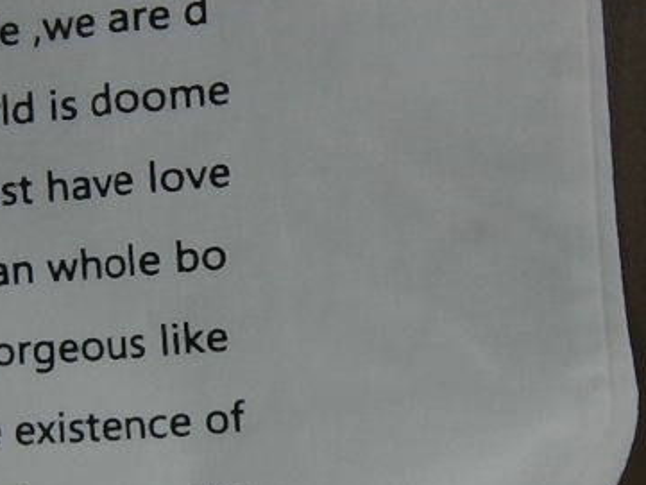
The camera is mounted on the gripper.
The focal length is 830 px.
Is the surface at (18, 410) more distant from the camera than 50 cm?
no
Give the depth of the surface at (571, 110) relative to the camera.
Roughly 21.4 cm from the viewpoint.
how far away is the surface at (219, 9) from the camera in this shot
Around 22.7 cm.
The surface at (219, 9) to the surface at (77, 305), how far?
My estimate is 8.8 cm.
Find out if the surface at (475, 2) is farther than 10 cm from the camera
yes
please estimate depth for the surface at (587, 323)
Its depth is about 20.9 cm.
